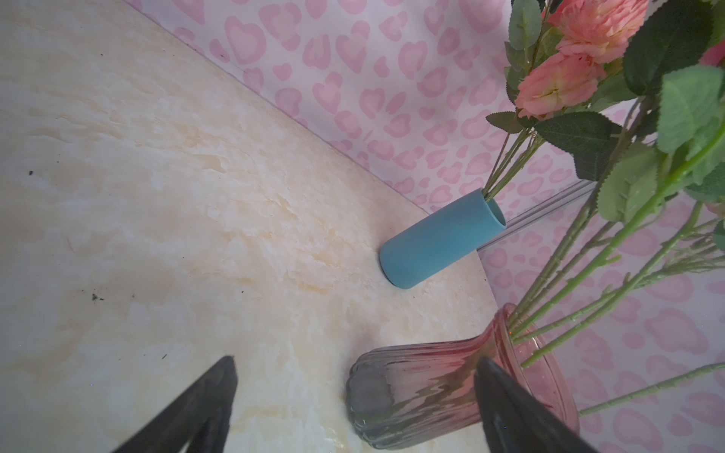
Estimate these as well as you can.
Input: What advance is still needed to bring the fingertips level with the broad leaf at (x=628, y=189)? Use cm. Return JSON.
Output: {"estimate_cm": 11.5}
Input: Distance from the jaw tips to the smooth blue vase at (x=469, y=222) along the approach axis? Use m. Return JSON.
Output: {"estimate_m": 0.286}
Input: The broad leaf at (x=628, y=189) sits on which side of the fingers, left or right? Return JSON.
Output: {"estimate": "right"}
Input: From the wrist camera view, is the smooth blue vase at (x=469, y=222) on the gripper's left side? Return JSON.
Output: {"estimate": false}
